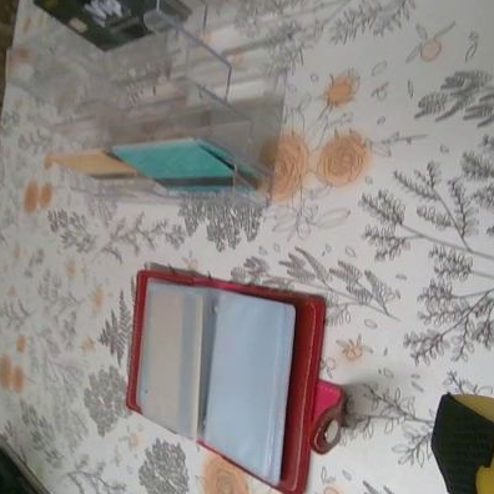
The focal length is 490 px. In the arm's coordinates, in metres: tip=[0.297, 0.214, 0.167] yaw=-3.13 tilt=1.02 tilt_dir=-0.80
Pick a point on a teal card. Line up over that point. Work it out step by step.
Teal card: pixel (177, 161)
Spot straight below the gripper: (491, 378)
Gap right in the image ≈ -0.137 m
Gap up in the image ≈ 0.123 m
Image right, in the arm's axes = (cos(yaw), sin(yaw)) = (cos(-3.13), sin(-3.13)) = (-1.000, -0.012)
Image up, in the arm's axes = (-sin(yaw), cos(yaw)) = (0.012, -1.000)
Move = gap right × image right + gap up × image up = -0.137 × (-1.000, -0.012) + 0.123 × (0.012, -1.000) = (0.138, -0.121) m
Goal = tip + move = (0.297, 0.214) + (0.138, -0.121) = (0.435, 0.093) m
Length of the move = √(0.138² + (-0.121)²) = 0.184 m
Lined up to begin with (within 0.02 m)? 0.184 ≥ 0.02, so no
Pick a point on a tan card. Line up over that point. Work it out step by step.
Tan card: pixel (90, 164)
Spot straight below the gripper: (491, 378)
Gap right in the image ≈ -0.241 m
Gap up in the image ≈ 0.153 m
Image right, in the arm's axes = (cos(yaw), sin(yaw)) = (cos(-3.13), sin(-3.13)) = (-1.000, -0.012)
Image up, in the arm's axes = (-sin(yaw), cos(yaw)) = (0.012, -1.000)
Move = gap right × image right + gap up × image up = -0.241 × (-1.000, -0.012) + 0.153 × (0.012, -1.000) = (0.243, -0.150) m
Goal = tip + move = (0.297, 0.214) + (0.243, -0.150) = (0.540, 0.064) m
Length of the move = √(0.243² + (-0.150)²) = 0.286 m
Lined up to begin with (within 0.02 m)? 0.286 ≥ 0.02, so no
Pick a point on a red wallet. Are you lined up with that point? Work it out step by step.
Red wallet: pixel (227, 373)
Spot straight below the gripper: (491, 378)
Gap right in the image ≈ -0.140 m
Gap up in the image ≈ 0.000 m
Image right, in the arm's axes = (cos(yaw), sin(yaw)) = (cos(-3.13), sin(-3.13)) = (-1.000, -0.012)
Image up, in the arm's axes = (-sin(yaw), cos(yaw)) = (0.012, -1.000)
Move = gap right × image right + gap up × image up = -0.140 × (-1.000, -0.012) + 0.000 × (0.012, -1.000) = (0.140, 0.002) m
Goal = tip + move = (0.297, 0.214) + (0.140, 0.002) = (0.437, 0.216) m
Length of the move = √(0.140² + 0.002²) = 0.140 m
Lined up (within 0.02 m)? 0.140 ≥ 0.02, so no
